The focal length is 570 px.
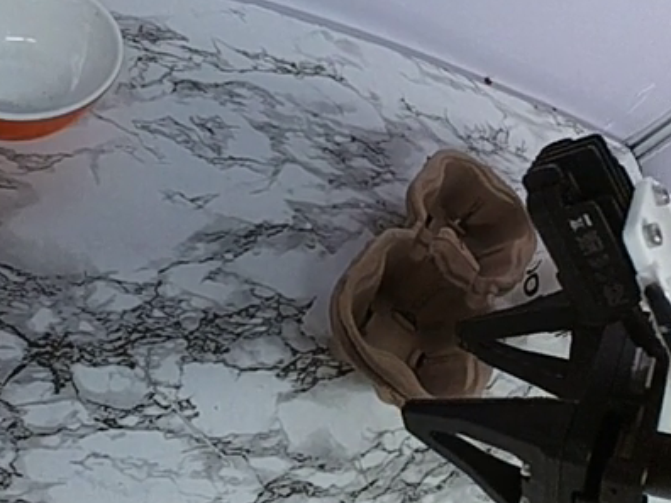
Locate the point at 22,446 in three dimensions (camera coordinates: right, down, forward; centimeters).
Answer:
(-14.8, 9.1, 23.2)

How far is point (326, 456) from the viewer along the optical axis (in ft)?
1.024

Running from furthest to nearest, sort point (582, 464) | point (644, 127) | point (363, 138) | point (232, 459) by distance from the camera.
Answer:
point (644, 127), point (363, 138), point (232, 459), point (582, 464)

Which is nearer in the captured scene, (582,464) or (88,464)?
(582,464)

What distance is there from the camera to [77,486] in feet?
0.777

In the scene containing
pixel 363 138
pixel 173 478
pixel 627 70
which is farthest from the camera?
pixel 627 70

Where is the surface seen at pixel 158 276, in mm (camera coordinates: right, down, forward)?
(-100, 14, 312)

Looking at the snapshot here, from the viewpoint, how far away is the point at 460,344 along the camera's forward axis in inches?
10.59

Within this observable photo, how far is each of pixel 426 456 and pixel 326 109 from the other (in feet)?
0.901

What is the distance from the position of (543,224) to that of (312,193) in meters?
0.258

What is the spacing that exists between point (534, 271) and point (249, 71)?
0.908 feet

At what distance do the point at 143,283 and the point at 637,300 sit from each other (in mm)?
248

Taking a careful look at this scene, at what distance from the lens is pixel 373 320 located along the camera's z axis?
360 mm

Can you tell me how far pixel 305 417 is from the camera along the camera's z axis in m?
0.318

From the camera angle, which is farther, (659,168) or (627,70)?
(659,168)

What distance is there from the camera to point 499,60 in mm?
632

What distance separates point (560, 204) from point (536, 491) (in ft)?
0.341

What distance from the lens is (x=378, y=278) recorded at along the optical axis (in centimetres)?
33.1

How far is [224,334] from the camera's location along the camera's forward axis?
316 millimetres

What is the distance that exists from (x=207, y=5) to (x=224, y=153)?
0.507ft

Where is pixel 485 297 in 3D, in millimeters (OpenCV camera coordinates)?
(98, 30, 364)

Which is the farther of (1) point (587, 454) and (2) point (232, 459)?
(2) point (232, 459)

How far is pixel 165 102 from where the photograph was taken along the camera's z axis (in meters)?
0.371
